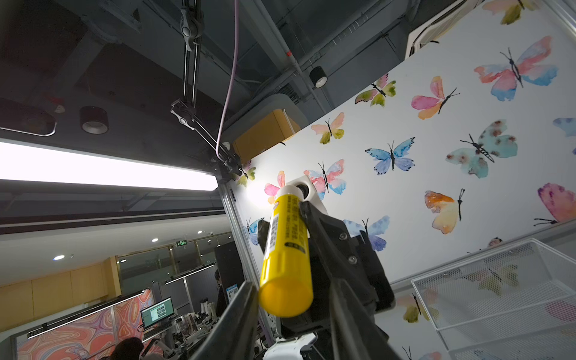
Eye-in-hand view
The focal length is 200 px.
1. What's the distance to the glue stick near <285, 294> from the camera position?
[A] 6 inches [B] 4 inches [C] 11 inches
[B] 4 inches
